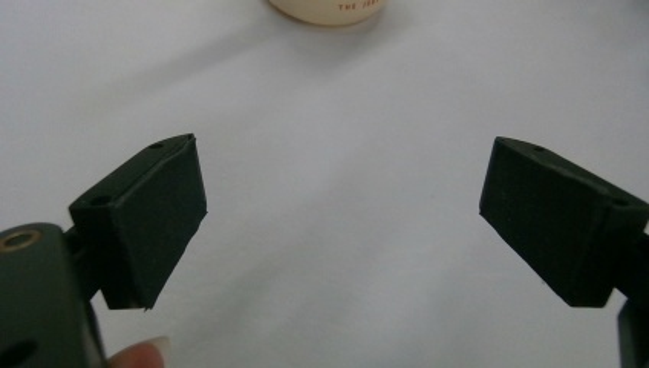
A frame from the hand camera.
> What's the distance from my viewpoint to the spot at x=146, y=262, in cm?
7.0
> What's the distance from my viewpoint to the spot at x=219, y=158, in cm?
17.2
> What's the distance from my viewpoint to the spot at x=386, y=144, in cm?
19.1
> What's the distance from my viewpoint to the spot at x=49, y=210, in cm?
14.7
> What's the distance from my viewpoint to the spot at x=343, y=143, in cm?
18.7
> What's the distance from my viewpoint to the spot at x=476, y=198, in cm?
18.2
